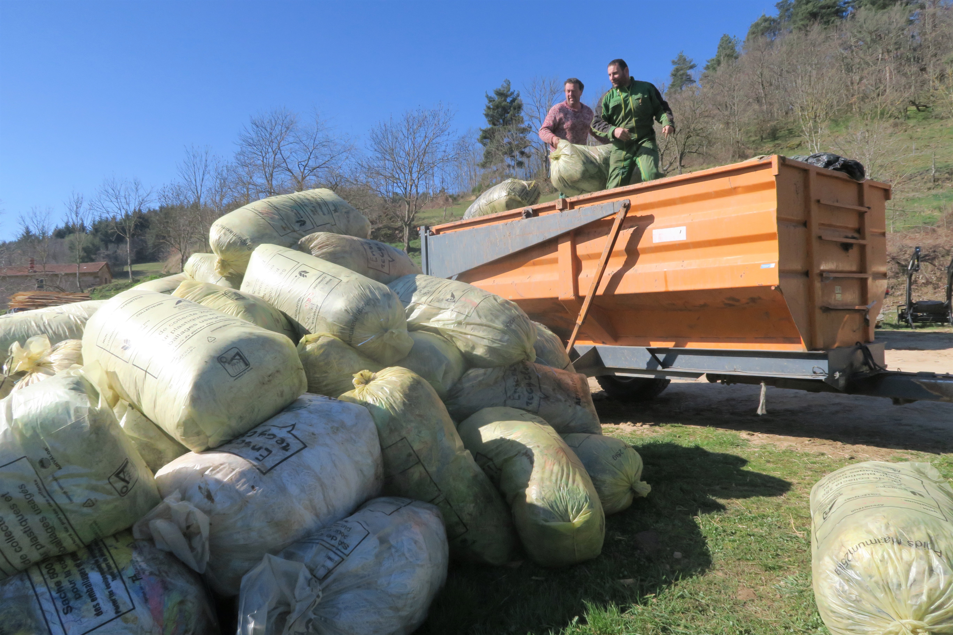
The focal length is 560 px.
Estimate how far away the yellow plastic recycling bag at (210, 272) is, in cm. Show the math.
Endpoints: (184, 264), (243, 276)
Real span ≈ 38.0 cm
Span in pixels = √((243 − 184)² + (276 − 264)²) = 60 px
Depth = focal length × real span / span in pixels = 560 × 38.0 / 60 = 354.7 cm
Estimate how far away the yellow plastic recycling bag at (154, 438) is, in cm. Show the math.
Endpoints: (121, 398), (166, 464)
Real span ≈ 30.5 cm
Span in pixels = √((166 − 121)² + (464 − 398)²) = 80 px
Depth = focal length × real span / span in pixels = 560 × 30.5 / 80 = 213.5 cm
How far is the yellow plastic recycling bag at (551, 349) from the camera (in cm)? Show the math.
Endpoints: (532, 321), (574, 371)
Real span ≈ 44.7 cm
Span in pixels = √((574 − 532)² + (371 − 321)²) = 65 px
Depth = focal length × real span / span in pixels = 560 × 44.7 / 65 = 385.1 cm
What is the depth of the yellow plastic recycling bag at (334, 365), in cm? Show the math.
Endpoints: (303, 365), (383, 365)
Real span ≈ 36.9 cm
Span in pixels = 383 − 303 = 80 px
Depth = focal length × real span / span in pixels = 560 × 36.9 / 80 = 258.3 cm
